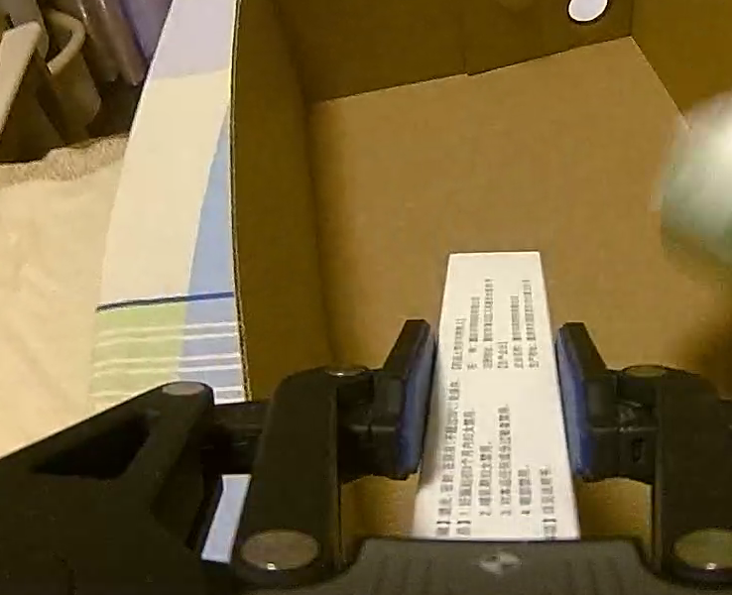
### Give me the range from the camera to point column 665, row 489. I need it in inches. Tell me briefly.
About 2.8 inches.

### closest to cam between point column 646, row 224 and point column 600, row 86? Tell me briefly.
Point column 646, row 224 is closest.

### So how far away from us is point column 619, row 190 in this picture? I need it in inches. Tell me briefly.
Close to 13.8 inches.

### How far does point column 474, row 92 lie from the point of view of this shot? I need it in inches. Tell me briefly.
16.0 inches.

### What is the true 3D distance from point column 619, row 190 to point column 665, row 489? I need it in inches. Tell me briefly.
approx 11.9 inches

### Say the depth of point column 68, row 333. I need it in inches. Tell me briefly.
Roughly 28.2 inches from the viewpoint.

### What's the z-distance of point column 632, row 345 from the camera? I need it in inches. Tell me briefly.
Point column 632, row 345 sits about 12.0 inches away.

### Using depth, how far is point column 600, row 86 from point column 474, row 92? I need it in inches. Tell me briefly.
Somewhere around 2.9 inches.

